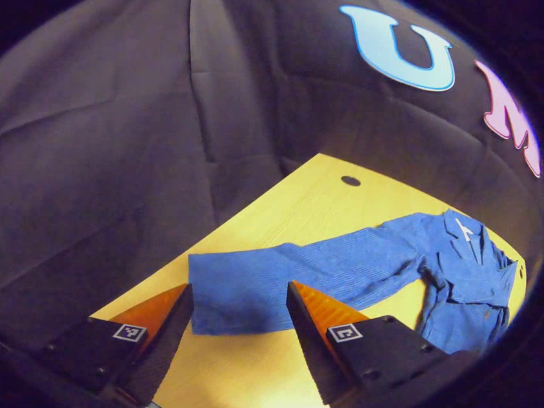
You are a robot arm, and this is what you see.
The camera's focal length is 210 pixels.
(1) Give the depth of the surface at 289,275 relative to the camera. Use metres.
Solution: The surface at 289,275 has a depth from the camera of 0.231 metres.
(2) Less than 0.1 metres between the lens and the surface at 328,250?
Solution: no
